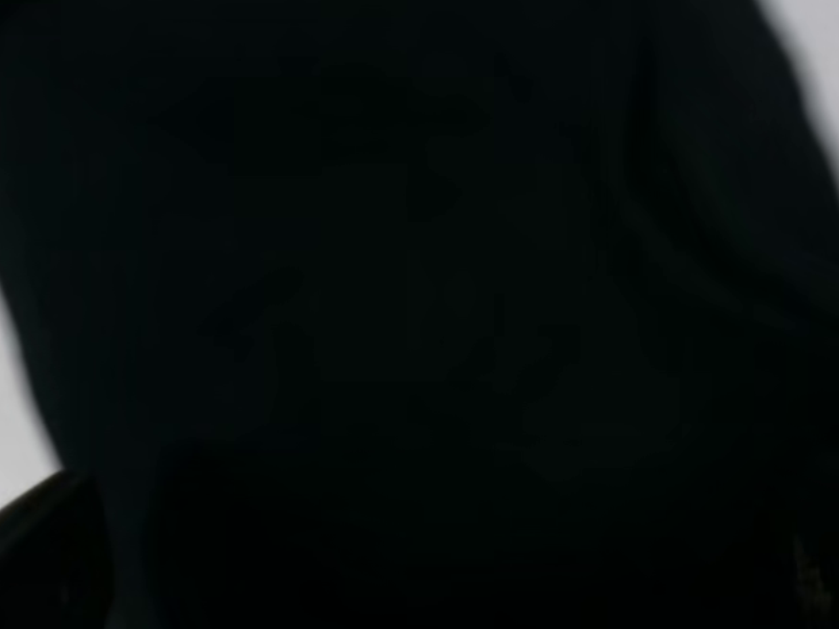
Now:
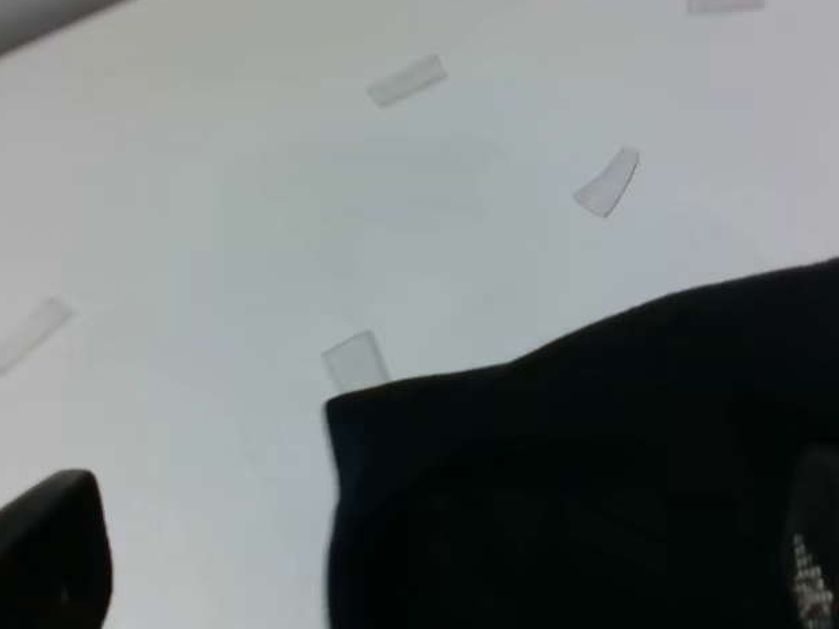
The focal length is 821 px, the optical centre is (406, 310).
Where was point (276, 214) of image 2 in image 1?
out of view
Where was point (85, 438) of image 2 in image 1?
out of view
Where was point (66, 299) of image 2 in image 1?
out of view
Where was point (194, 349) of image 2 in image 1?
out of view
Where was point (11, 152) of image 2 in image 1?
out of view
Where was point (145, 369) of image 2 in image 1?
out of view
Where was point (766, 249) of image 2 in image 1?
out of view
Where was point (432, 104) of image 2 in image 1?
out of view
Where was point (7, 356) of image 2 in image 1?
out of view
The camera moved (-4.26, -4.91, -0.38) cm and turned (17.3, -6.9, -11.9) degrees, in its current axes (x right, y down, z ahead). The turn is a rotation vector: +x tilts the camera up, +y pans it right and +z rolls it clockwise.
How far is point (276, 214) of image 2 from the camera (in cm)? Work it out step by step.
Same point in image 1: out of view, so can't triangulate
Depth: about 29.1 cm
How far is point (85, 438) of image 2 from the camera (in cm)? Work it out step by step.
Same point in image 1: out of view, so can't triangulate
Depth: about 24.9 cm
